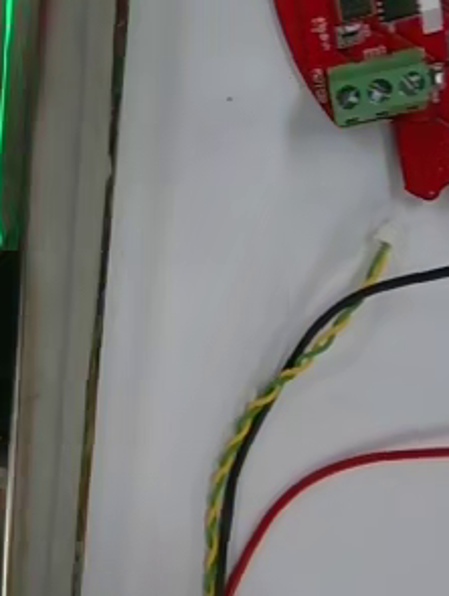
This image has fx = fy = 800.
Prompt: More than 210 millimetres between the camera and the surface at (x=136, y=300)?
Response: no

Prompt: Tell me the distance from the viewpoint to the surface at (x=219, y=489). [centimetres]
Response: 16.9 centimetres

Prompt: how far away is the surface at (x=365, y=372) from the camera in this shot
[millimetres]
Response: 165 millimetres

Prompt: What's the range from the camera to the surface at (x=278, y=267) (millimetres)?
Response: 159 millimetres

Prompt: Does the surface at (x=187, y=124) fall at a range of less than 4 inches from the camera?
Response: no

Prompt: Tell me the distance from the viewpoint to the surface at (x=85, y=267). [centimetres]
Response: 14.8 centimetres

